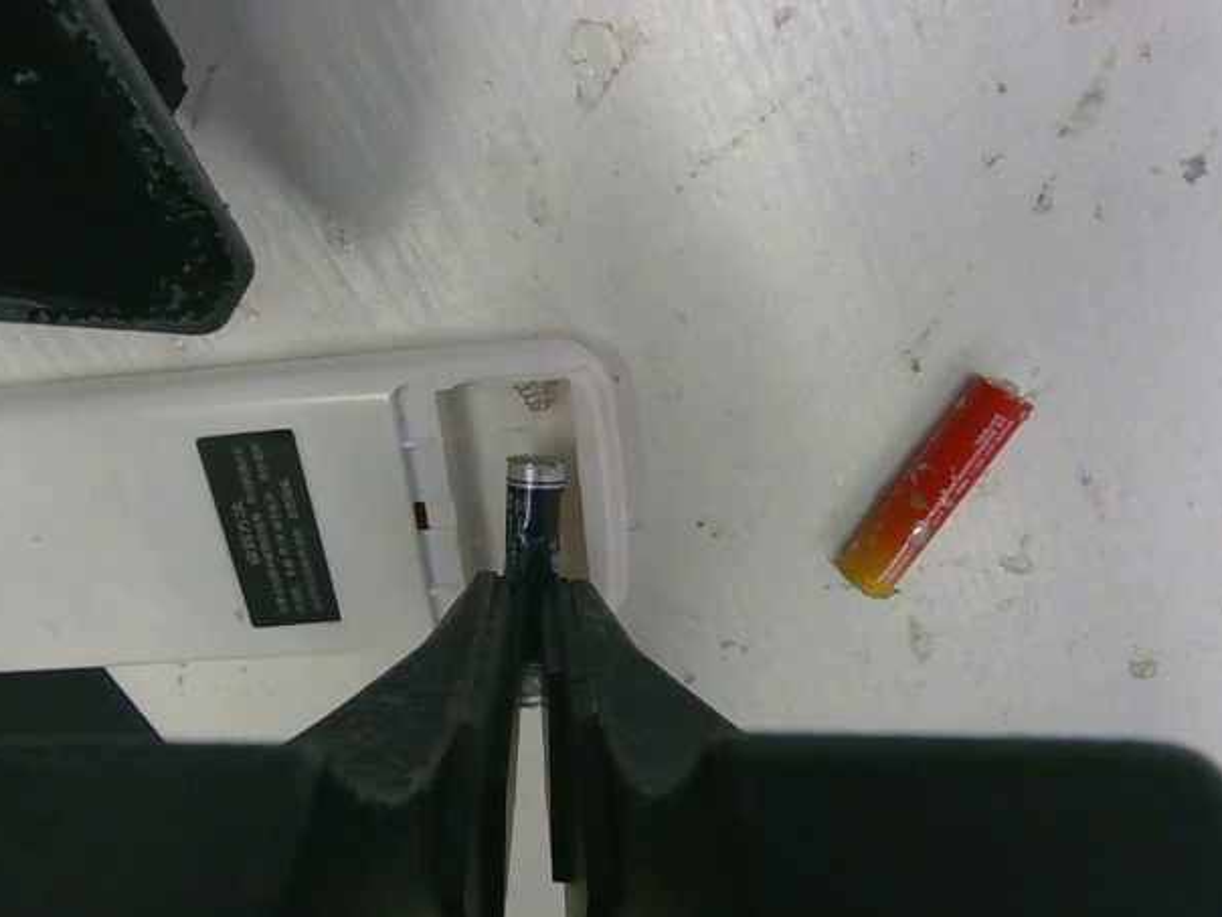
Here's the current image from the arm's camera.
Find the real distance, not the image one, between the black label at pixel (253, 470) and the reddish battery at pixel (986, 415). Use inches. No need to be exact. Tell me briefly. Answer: The black label at pixel (253, 470) and the reddish battery at pixel (986, 415) are 5 inches apart.
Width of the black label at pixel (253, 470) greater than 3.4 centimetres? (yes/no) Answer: No.
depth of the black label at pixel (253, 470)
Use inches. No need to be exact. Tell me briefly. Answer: The estimated depth of the black label at pixel (253, 470) from the camera is 6 inches.
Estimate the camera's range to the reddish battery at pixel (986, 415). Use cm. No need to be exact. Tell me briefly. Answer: The reddish battery at pixel (986, 415) has a depth from the camera of 14 centimetres.
